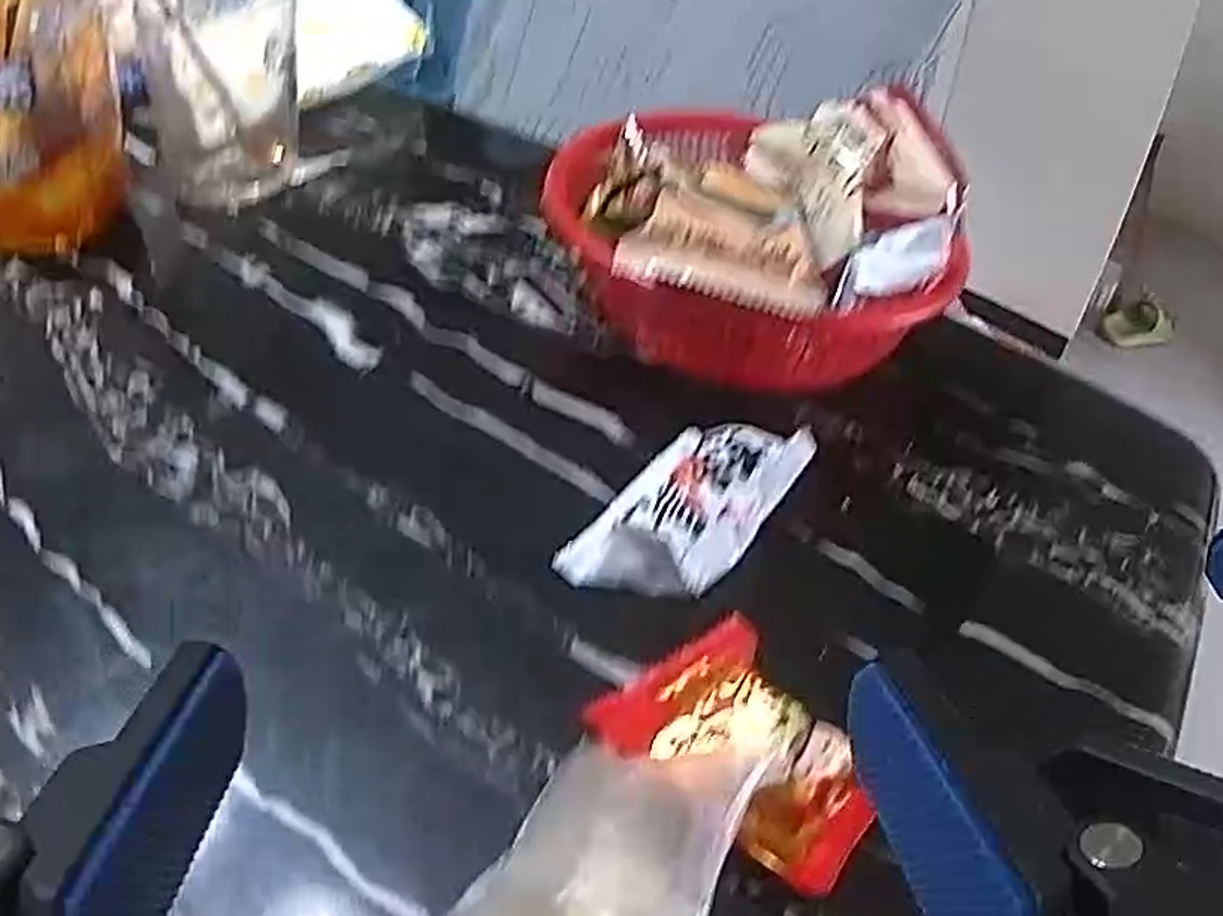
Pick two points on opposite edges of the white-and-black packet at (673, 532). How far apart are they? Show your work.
Physical size ≈ 7.2 cm
Edges: (616, 590), (773, 432)
Apparent size = √((773 - 616)² + (590 - 432)²) = 223 px
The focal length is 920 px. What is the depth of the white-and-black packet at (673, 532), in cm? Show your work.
Distance = focal length × physical size / apparent size = 920 × 7.2 / 223 = 29.7 cm
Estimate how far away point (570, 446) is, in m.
0.34
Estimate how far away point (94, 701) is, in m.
0.24
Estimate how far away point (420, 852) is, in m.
0.22
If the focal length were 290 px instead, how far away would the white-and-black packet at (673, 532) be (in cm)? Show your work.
Distance = focal length × physical size / apparent size = 290 × 7.2 / 223 = 9.4 cm
